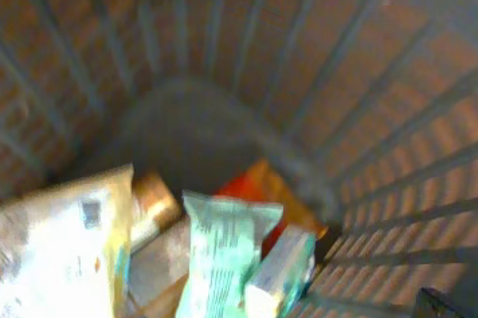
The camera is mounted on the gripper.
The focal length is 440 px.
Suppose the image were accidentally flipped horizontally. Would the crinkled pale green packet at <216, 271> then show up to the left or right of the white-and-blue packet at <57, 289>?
left
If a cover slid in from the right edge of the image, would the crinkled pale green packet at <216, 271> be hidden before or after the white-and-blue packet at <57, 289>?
before
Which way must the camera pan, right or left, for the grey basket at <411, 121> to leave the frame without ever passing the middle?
left
